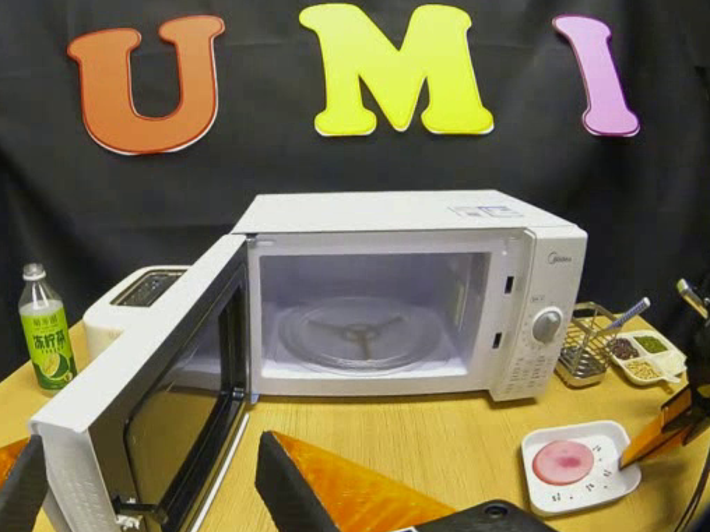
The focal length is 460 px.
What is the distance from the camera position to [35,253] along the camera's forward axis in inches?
27.45

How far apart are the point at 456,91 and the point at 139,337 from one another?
757 mm

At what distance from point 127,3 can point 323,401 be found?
831 millimetres

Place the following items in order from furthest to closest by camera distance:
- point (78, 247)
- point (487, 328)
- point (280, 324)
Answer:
point (78, 247) → point (280, 324) → point (487, 328)

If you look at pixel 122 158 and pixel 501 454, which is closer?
pixel 501 454

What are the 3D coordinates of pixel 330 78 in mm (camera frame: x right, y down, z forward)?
(-18, -371, 739)

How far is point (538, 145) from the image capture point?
80.5cm

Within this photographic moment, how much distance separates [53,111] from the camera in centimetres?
62.3

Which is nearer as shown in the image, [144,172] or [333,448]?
[333,448]

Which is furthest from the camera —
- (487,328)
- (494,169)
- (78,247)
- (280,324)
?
(494,169)

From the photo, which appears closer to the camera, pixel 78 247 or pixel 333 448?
pixel 333 448

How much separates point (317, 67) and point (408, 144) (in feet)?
0.726

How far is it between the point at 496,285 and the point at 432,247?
97mm

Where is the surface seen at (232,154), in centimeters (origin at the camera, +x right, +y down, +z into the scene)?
(-20.6, -22.4, 74.2)

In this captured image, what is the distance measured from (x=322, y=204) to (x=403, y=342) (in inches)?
9.21

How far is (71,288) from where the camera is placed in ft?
2.409

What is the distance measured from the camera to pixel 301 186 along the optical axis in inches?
30.71

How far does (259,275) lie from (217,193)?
0.366 m

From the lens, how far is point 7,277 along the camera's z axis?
2.239 ft

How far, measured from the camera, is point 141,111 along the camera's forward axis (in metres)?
0.682

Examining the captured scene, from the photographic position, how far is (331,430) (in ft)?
1.559

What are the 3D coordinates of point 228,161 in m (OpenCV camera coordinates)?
(-0.214, -0.210, 0.743)

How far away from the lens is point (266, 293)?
0.490m
